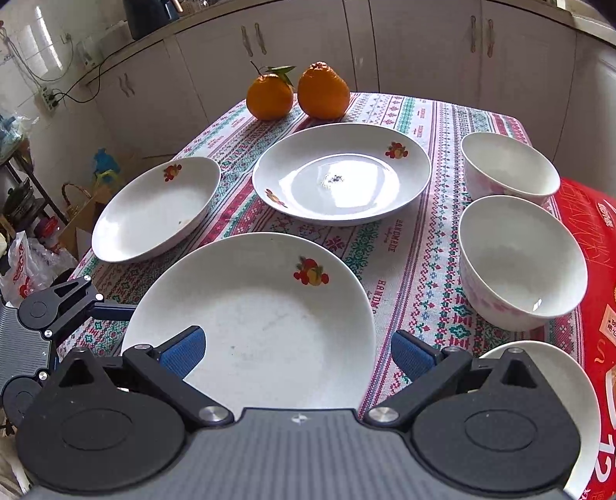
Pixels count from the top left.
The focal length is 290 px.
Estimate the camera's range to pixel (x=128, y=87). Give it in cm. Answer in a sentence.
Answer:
The camera is separated from pixel (x=128, y=87) by 119.8 cm.
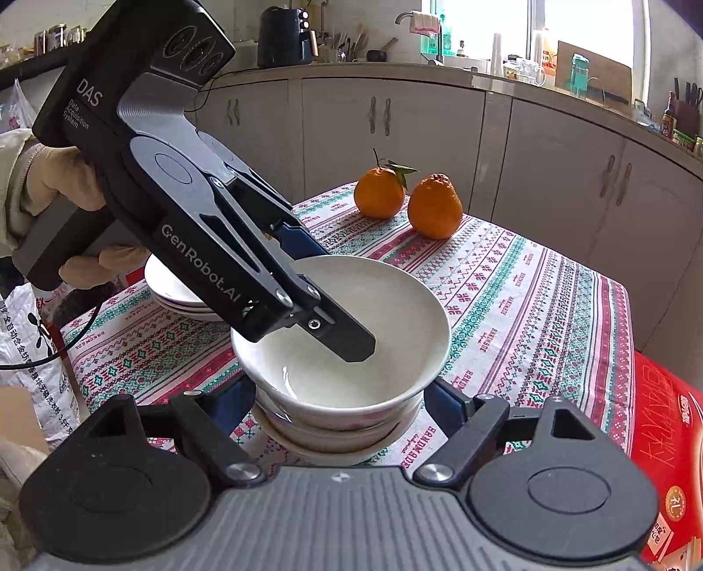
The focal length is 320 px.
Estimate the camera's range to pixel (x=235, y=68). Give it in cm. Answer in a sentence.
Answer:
The camera is separated from pixel (x=235, y=68) by 133.5 cm.
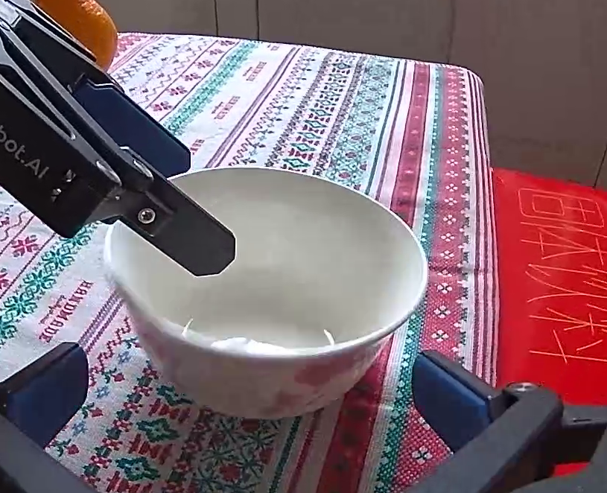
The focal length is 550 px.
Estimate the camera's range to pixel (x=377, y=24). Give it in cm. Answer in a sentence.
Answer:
The camera is separated from pixel (x=377, y=24) by 100.2 cm.
